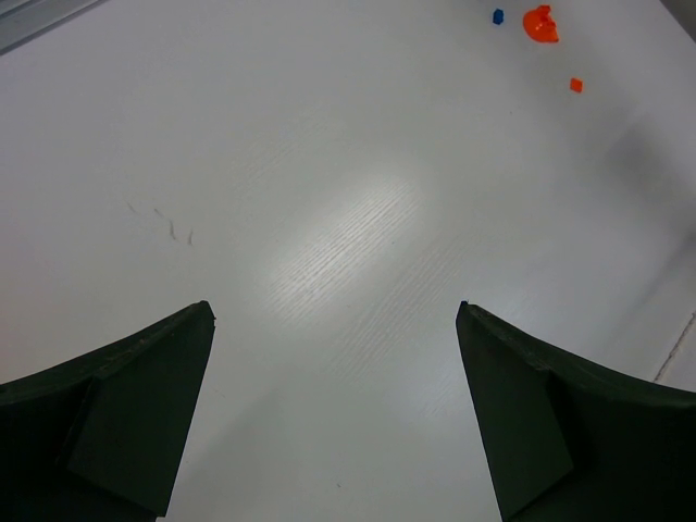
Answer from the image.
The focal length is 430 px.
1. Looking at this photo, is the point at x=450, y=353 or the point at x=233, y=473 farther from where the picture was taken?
point at x=450, y=353
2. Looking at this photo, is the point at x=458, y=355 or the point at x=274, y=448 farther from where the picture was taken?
point at x=458, y=355
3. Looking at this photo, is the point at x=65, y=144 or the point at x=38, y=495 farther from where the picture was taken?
point at x=65, y=144
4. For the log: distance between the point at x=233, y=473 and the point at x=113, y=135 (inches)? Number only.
12.6
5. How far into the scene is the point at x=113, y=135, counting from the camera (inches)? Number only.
15.3
